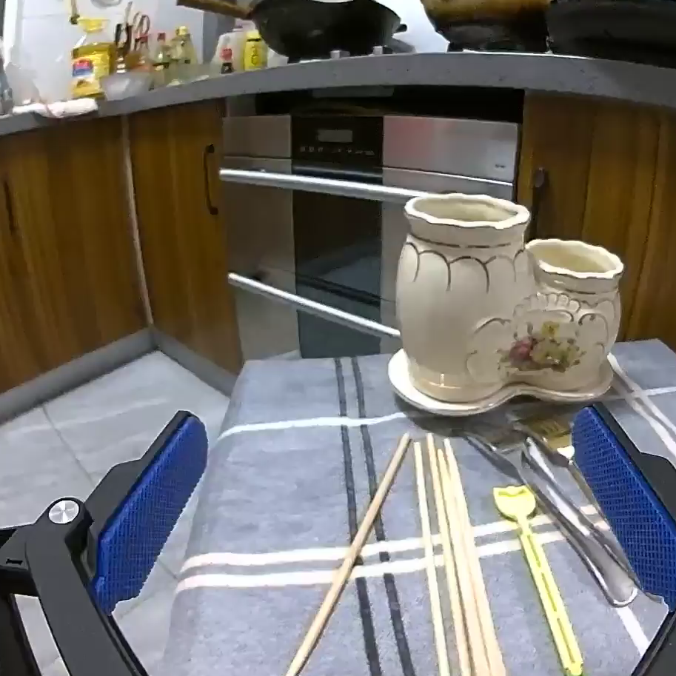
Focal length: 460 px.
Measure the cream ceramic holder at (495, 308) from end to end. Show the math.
Real span: about 14.5 cm
Endpoints: (501, 404), (514, 203)
Apparent span = sqrt((514 - 501)^2 + (404 - 203)^2) = 201 px
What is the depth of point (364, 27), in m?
0.94
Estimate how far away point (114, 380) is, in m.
1.15
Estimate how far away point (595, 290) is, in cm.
29.1
